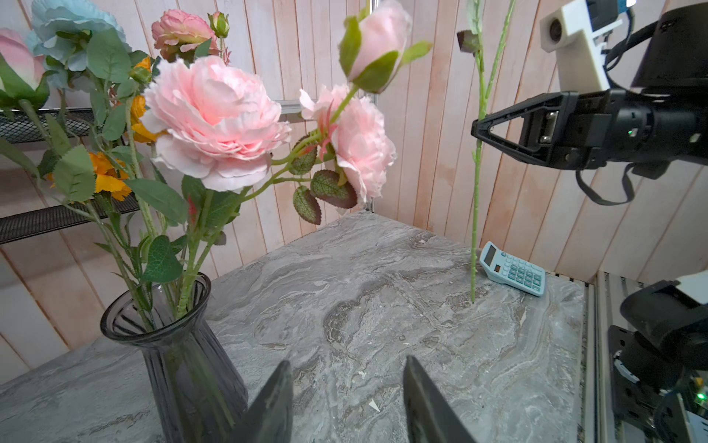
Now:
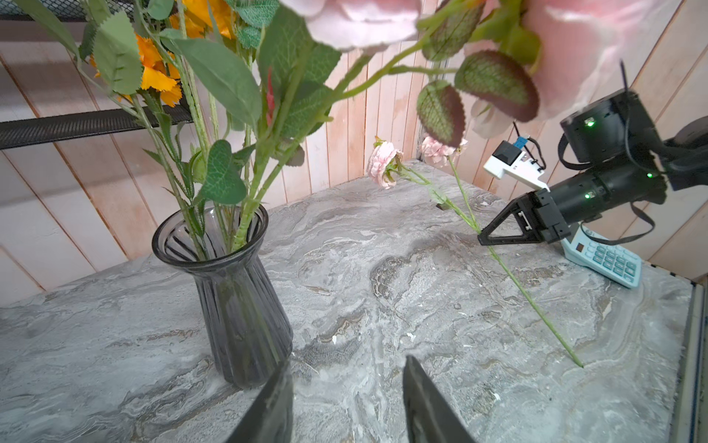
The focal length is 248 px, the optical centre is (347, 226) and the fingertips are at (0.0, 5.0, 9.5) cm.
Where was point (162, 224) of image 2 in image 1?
[110, 305]
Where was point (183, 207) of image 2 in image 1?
[132, 287]
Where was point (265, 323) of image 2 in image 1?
[216, 388]
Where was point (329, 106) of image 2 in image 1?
[238, 204]
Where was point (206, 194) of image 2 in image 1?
[147, 277]
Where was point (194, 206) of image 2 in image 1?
[142, 285]
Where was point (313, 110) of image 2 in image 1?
[228, 208]
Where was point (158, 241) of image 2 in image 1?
[106, 321]
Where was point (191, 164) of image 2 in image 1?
[140, 248]
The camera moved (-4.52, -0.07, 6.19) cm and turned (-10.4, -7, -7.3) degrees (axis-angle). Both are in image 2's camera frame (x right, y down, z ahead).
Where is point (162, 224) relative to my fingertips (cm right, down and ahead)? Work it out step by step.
In image 1: (110, 305)
Lens distortion: small
Corrected for the turn = (110, 305) rotated by (10.4, 7, 7.3) degrees = (163, 228)
Disparity in y = 228 - 224 = 4 px, too small to triangulate
Estimated depth ≈ 22.6 cm
Right of the camera = (x - centre x) · depth / focal length = (162 - 347) · 22.6 / 248 = -16.9 cm
Down from the camera = (y - centre y) · depth / focal length = (224 - 226) · 22.6 / 248 = -0.2 cm
From the fingertips = (right, down, depth) - fingertips = (-16.9, -0.2, 22.6) - (0.0, 5.0, 9.5) = (-16.9, -5.2, 13.1) cm
Would closing now pinch that exact spot? no
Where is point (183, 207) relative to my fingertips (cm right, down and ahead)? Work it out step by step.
In image 1: (132, 287)
Lens distortion: small
Corrected for the turn = (132, 287) rotated by (10.4, 7, 7.3) degrees = (181, 215)
Disparity in y = 215 - 207 = 8 px, too small to triangulate
Estimated depth ≈ 23.3 cm
Right of the camera = (x - centre x) · depth / focal length = (183 - 347) · 23.3 / 248 = -15.4 cm
Down from the camera = (y - centre y) · depth / focal length = (207 - 226) · 23.3 / 248 = -1.8 cm
From the fingertips = (right, down, depth) - fingertips = (-15.4, -1.8, 23.3) - (0.0, 5.0, 9.5) = (-15.4, -6.8, 13.8) cm
Would closing now pinch that exact spot? no
